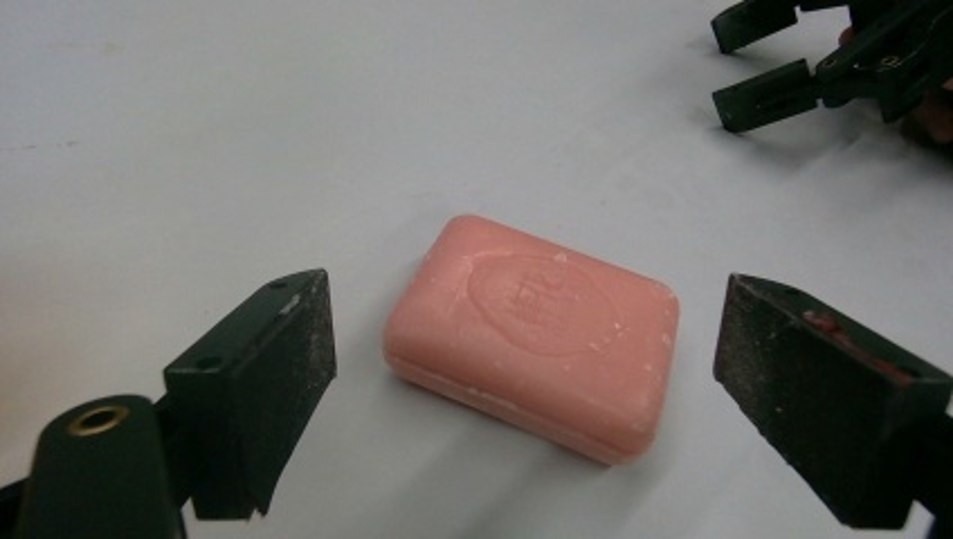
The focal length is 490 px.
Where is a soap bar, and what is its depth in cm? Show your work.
Location: (533, 333)
Endpoints: (411, 280), (666, 387)
Span in pixels = sqrt((666 - 411)**2 + (387 - 280)**2) = 277 px
Physical span ~ 7.5 cm
Distance = focal length * physical span / span in pixels = 490 * 7.5 / 277 = 13.3 cm
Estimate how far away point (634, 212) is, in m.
0.202
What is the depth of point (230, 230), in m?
0.175
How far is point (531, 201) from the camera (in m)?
0.200
